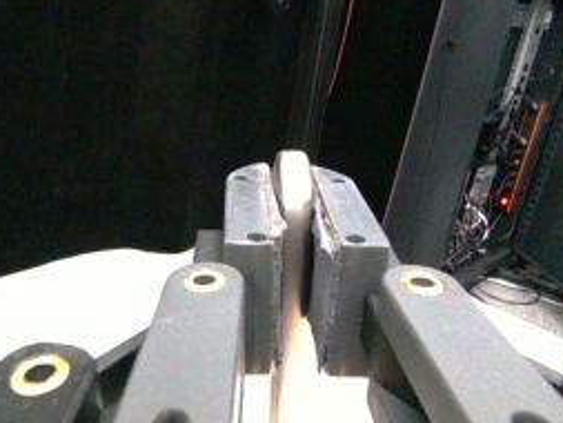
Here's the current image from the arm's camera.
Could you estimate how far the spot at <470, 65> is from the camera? ~1.40 meters
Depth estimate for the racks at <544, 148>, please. ~1.82 meters
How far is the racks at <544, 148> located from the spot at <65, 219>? ~1.64 meters
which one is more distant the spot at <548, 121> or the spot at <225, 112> the spot at <548, 121>
